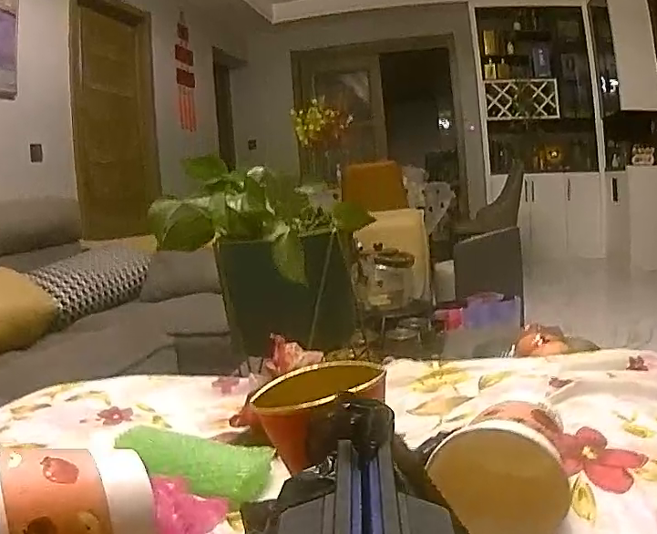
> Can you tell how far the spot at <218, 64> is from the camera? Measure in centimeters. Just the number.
485
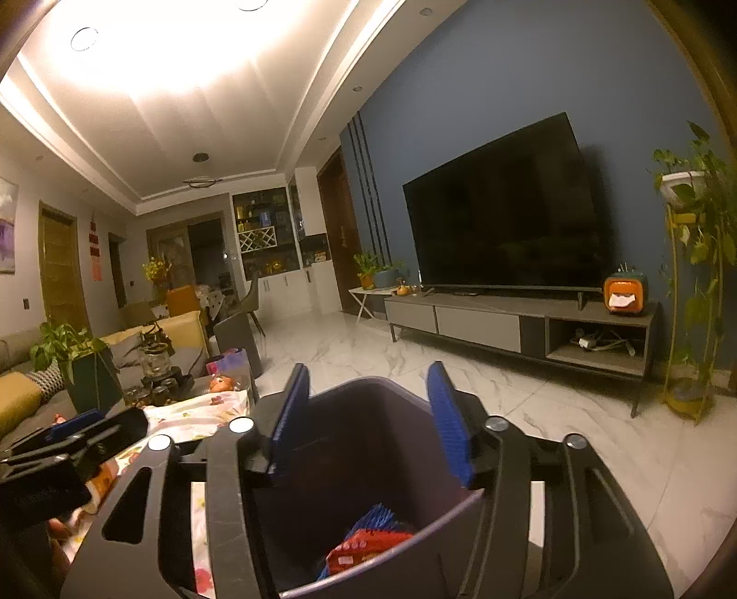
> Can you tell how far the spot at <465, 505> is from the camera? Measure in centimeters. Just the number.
14
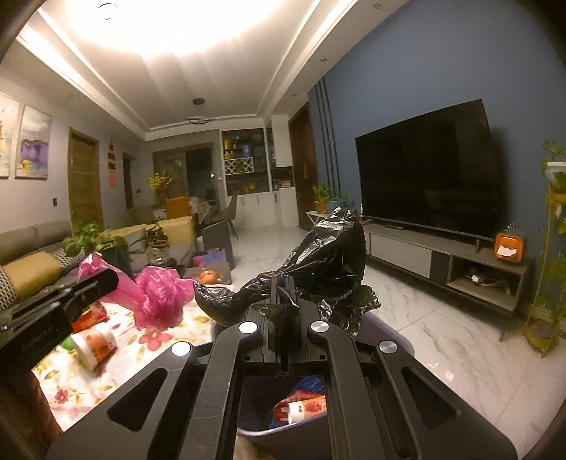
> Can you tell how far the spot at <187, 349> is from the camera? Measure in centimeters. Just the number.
7
